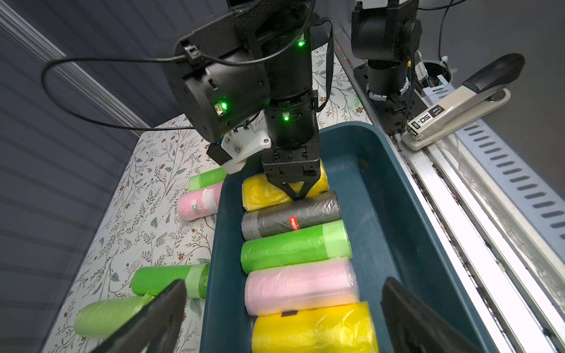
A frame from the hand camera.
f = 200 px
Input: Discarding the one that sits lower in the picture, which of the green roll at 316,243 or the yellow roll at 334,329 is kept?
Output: the green roll
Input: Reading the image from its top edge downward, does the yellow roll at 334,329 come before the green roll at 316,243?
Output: no
